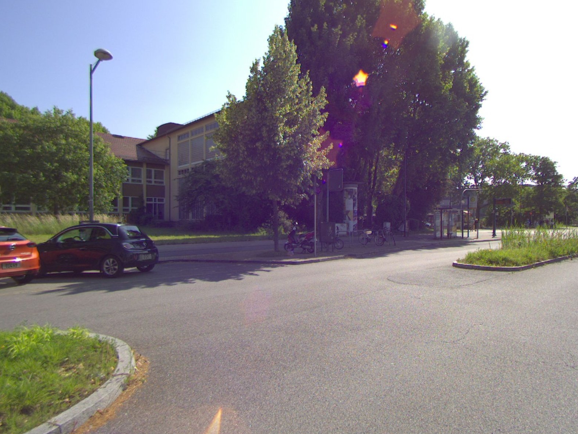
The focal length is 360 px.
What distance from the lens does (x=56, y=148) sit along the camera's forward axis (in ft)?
85.7

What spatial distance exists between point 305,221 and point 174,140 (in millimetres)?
23252

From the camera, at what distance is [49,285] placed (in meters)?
8.54

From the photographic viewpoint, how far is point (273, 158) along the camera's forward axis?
1350 cm

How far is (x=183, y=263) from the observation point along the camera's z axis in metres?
12.7

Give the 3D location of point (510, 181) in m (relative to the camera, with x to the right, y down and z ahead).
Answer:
(45.47, -6.91, 72.38)

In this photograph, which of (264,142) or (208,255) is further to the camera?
(208,255)

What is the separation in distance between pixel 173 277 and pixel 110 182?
25448 mm

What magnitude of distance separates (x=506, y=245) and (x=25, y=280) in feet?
48.2

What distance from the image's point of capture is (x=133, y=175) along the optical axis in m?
49.0

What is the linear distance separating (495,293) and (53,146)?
28331 millimetres

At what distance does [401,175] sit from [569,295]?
30832 mm

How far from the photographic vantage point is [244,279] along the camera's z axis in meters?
8.72

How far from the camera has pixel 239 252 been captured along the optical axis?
15.4 meters

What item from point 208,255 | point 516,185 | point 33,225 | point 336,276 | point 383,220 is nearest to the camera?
point 336,276

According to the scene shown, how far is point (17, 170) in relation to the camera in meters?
25.6

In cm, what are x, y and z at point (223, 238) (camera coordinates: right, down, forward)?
(-389, 126, 2175)

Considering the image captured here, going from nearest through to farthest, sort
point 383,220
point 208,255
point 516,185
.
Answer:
point 208,255 < point 383,220 < point 516,185

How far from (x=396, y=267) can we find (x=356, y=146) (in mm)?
16592

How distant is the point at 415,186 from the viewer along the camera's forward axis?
41028 mm

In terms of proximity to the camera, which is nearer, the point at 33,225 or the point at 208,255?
the point at 208,255

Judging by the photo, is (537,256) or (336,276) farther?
(537,256)

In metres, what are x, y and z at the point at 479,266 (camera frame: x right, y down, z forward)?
(5.43, 1.36, 10.10)
